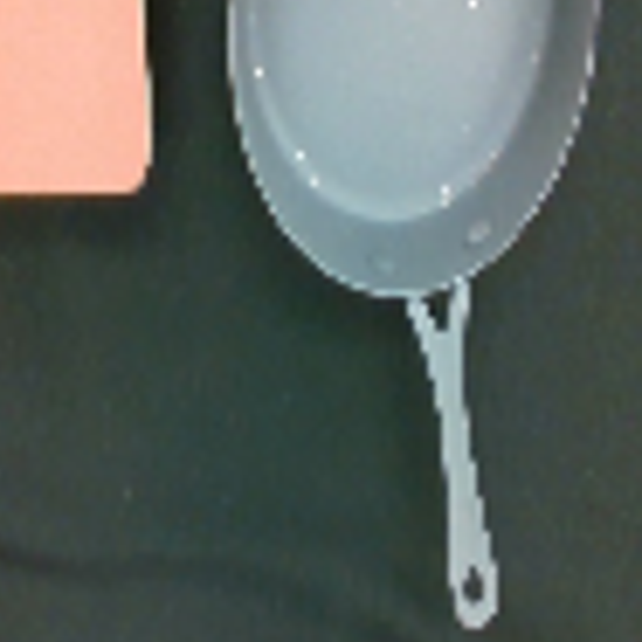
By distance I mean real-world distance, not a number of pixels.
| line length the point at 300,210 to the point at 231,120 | 3.6 centimeters |
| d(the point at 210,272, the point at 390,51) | 9.1 centimeters |
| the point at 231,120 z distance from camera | 31.0 centimeters |
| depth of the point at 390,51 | 30.7 centimeters |
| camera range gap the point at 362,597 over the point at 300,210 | 7.3 centimeters |
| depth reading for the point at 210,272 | 32.6 centimeters |
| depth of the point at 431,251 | 30.6 centimeters |
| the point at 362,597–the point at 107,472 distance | 12.1 centimeters |
